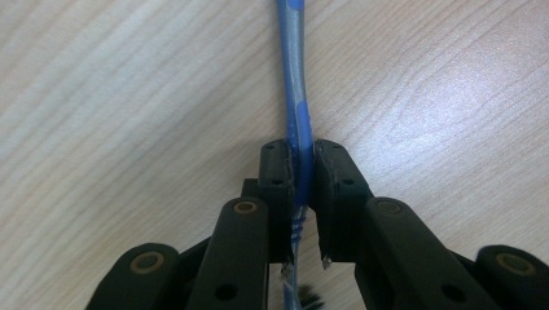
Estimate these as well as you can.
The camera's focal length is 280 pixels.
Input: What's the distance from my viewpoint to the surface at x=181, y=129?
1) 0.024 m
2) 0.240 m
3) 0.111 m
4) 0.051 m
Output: 3)
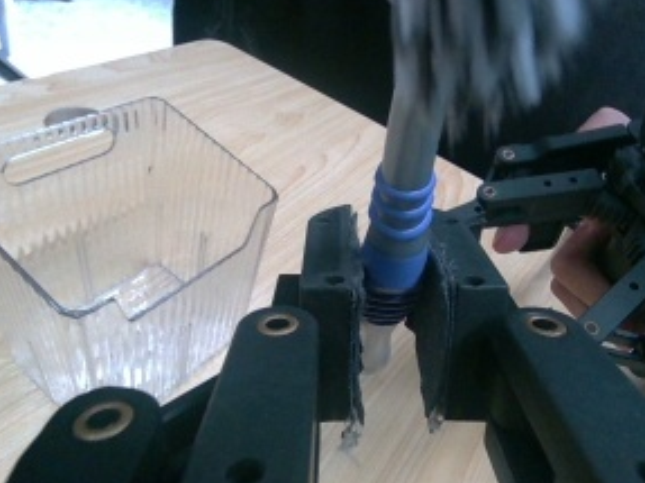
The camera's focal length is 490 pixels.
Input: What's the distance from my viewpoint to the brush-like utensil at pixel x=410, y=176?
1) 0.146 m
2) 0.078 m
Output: 2)
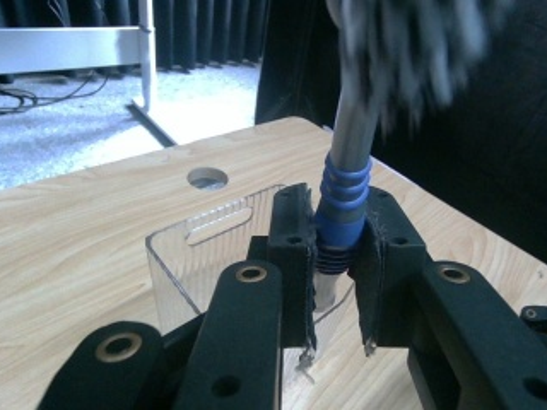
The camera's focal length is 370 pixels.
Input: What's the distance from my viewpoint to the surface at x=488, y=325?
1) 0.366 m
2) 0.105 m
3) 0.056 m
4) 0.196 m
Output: 3)
